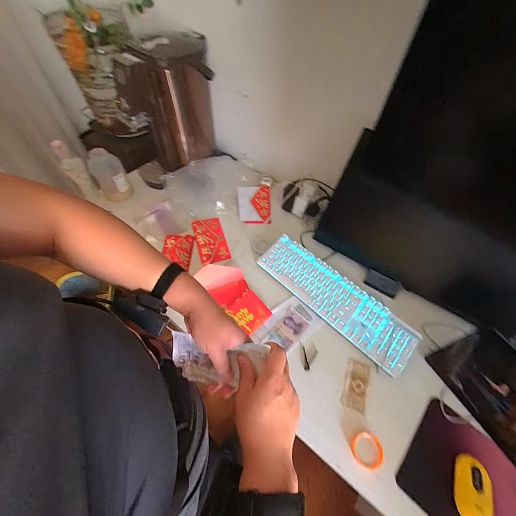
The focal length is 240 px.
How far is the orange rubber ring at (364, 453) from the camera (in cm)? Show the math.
Edge pixels: (366, 431), (367, 469)
Actual span ≈ 7.3 cm
Span in pixels = √((367 − 366)² + (469 − 431)²) = 38 px
Depth = focal length × actual span ÷ span in pixels = 240 × 7.3 ÷ 38 = 46.1 cm
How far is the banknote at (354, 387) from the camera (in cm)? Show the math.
Edge pixels: (360, 361), (351, 410)
Actual span ≈ 11.0 cm
Span in pixels = √((360 − 351)² + (410 − 361)²) = 50 px
Depth = focal length × actual span ÷ span in pixels = 240 × 11.0 ÷ 50 = 52.8 cm
